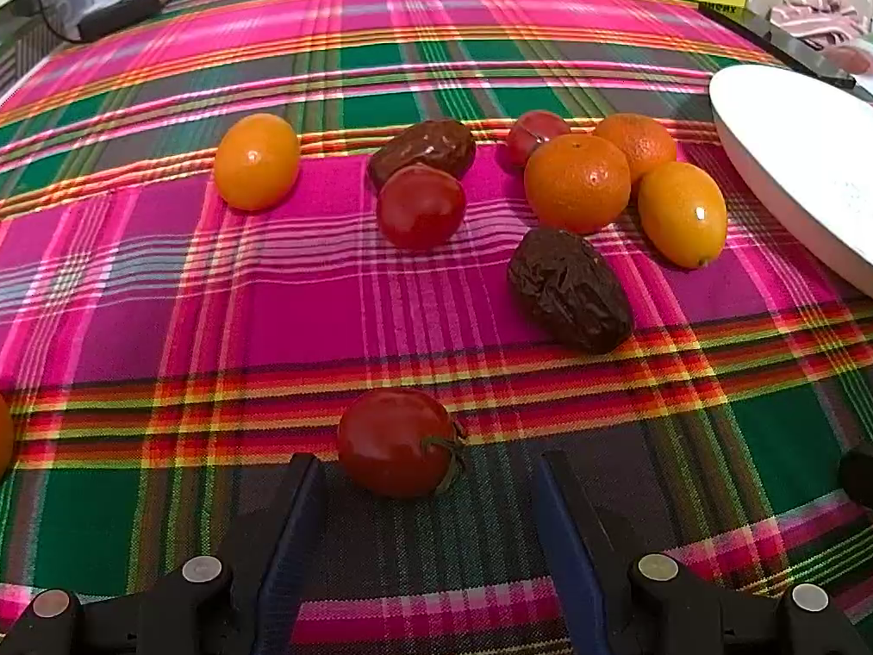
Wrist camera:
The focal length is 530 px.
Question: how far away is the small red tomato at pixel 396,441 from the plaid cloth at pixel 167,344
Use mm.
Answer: Looks like 88 millimeters.

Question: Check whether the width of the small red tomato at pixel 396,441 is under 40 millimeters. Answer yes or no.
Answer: Yes

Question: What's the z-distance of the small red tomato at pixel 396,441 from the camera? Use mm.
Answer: Somewhere near 112 millimeters.

